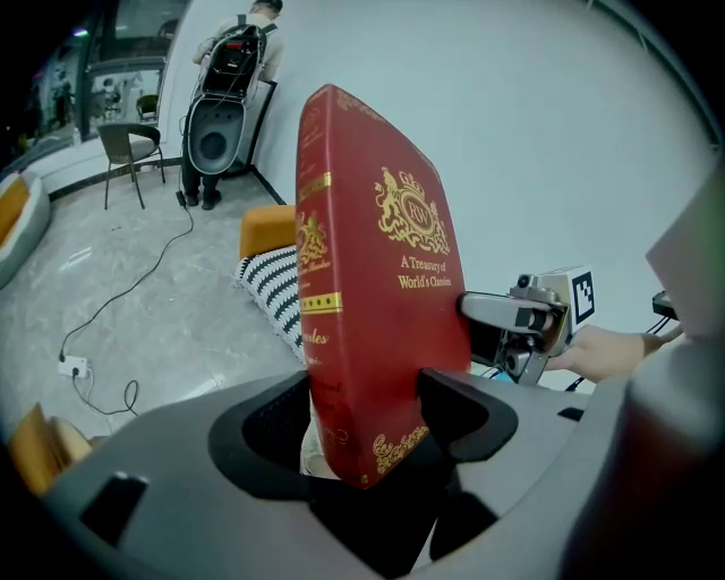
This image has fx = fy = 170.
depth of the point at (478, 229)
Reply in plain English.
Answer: Approximately 656mm.
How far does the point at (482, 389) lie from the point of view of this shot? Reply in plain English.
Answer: Roughly 50mm from the viewpoint.
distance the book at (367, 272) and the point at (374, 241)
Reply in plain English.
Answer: Looks like 16mm.
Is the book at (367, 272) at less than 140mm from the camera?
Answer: Yes
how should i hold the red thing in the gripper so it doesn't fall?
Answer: grip it firmly across its covers
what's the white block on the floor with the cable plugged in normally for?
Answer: powering electrical devices
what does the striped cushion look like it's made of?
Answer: it looks like it's made of soft woven fabric.
